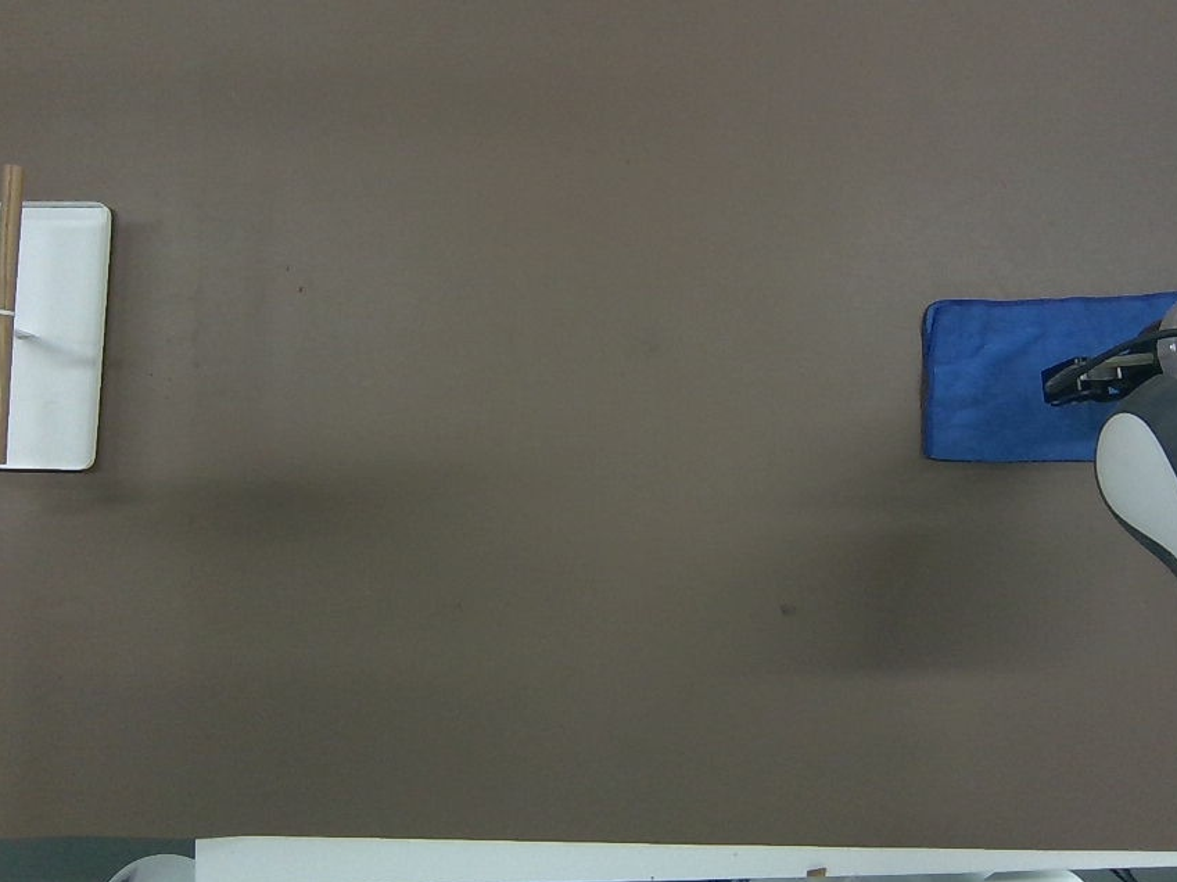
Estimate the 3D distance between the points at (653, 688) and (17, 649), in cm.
54.8
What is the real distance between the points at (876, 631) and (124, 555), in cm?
66.8
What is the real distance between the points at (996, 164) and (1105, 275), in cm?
14.1
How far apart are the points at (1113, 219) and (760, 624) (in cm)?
49.1
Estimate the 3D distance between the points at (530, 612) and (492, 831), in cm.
18.8
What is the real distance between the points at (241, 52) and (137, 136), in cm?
12.3
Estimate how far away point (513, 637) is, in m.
0.838
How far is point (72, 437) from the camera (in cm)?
84.1
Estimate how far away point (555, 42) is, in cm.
88.4
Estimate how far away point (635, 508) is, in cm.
84.5
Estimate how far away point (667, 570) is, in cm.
83.8
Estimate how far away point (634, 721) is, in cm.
82.7
